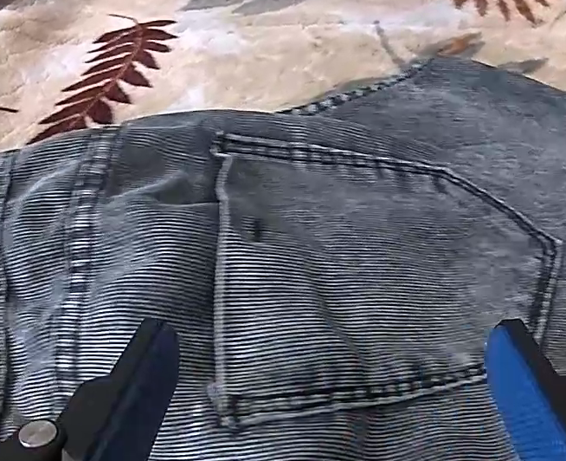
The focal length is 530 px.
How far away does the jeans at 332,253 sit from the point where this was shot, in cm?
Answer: About 17.6 cm.
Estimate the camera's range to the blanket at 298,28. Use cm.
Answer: Its depth is about 33.7 cm.
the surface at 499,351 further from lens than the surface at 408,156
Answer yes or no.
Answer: No
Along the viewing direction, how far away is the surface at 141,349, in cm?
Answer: About 9.7 cm from the camera.
